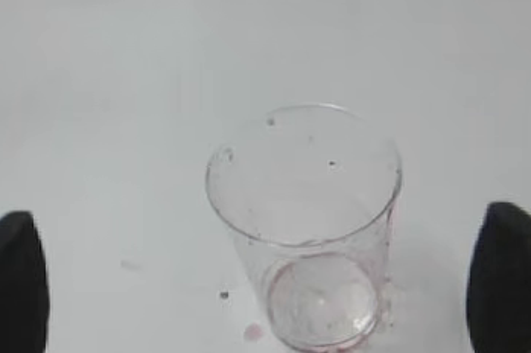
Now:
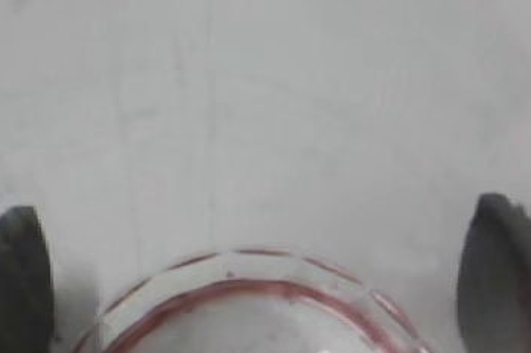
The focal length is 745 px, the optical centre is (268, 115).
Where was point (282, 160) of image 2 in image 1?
[346, 210]
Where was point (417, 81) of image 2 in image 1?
[404, 185]
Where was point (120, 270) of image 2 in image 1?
[285, 241]
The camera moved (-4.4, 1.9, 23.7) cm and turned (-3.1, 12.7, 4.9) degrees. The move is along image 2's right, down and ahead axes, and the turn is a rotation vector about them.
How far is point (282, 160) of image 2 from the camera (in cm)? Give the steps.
Same point in image 1: (346, 210)
Lens distortion: small
Without the rotation = (346, 210) rotated by (3.1, -12.7, -4.9) degrees = (186, 169)
Disparity in x = 186 - 282 = -96 px
Pixels from centre = 186 - 268 = -82 px
Depth = (focal length * move right - pixels from centre * move ahead) / disparity = (745 * (-4.4) - (-82) * 23.7) / (-96) = (-3278 - (-1943.4)) / (-96) = -1334.6 / (-96) = 13.9 cm
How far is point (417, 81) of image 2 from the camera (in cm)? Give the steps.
Same point in image 1: (404, 185)
Lens distortion: small
Without the rotation = (404, 185) rotated by (3.1, -12.7, -4.9) degrees = (241, 139)
Disparity in x = 241 - 417 = -176 px
Pixels from centre = 241 - 268 = -27 px
Depth = (focal length * move right - pixels from centre * move ahead) / disparity = (745 * (-4.4) - (-27) * 23.7) / (-176) = (-3278 - (-639.9)) / (-176) = -2638.1 / (-176) = 15.0 cm
